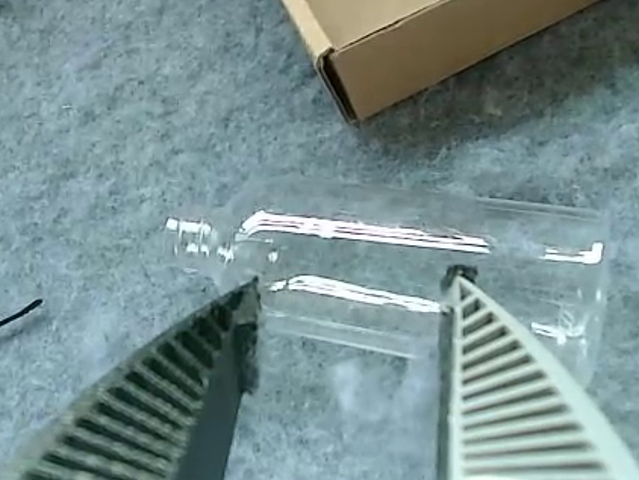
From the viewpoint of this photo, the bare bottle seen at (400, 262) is 196 millimeters away.
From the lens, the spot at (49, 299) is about 222 millimeters away.
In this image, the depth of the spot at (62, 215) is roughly 229 millimeters.
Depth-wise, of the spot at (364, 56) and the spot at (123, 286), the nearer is the spot at (364, 56).
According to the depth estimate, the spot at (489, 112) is 200 millimeters from the camera.
